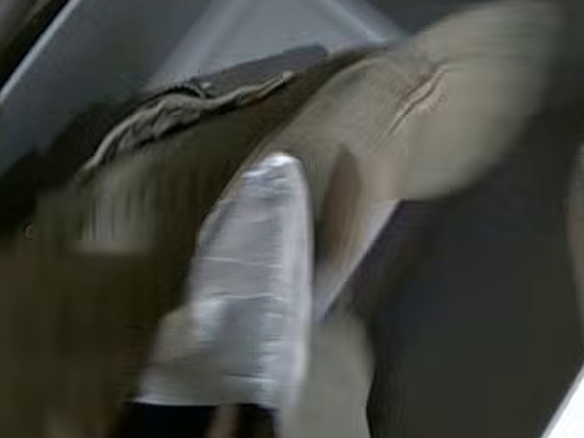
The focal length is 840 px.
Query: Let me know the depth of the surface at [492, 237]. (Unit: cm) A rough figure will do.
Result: Seen from the camera, the surface at [492, 237] lies at a depth of 51 cm.
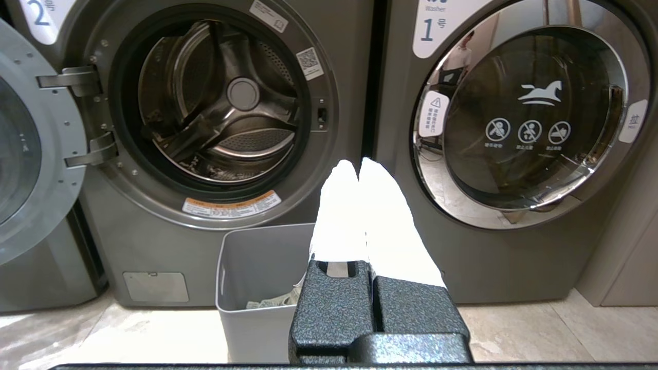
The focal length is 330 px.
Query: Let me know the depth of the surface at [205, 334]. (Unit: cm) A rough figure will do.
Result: Seen from the camera, the surface at [205, 334] lies at a depth of 88 cm.
